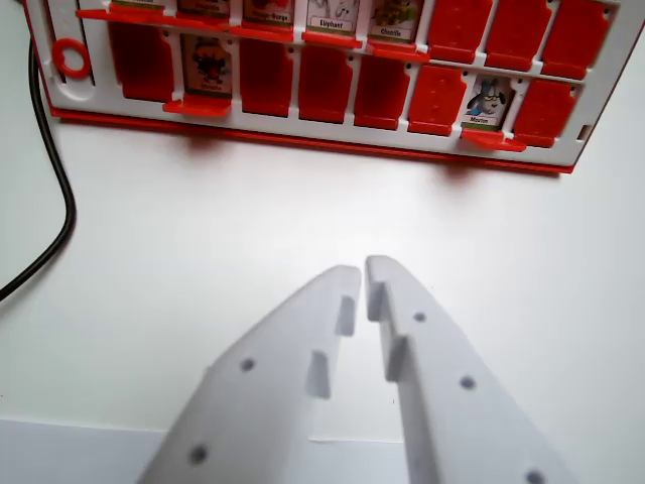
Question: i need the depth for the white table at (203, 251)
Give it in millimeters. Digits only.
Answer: 190

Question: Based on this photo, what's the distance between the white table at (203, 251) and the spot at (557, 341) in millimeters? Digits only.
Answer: 204

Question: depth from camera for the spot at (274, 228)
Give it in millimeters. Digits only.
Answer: 197

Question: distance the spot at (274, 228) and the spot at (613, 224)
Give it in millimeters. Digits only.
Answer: 210

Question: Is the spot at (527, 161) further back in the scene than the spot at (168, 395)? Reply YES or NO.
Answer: YES.

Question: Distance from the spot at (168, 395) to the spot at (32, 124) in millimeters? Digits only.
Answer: 169

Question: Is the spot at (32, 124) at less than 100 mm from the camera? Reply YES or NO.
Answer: NO.

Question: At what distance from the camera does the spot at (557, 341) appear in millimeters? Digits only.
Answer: 197

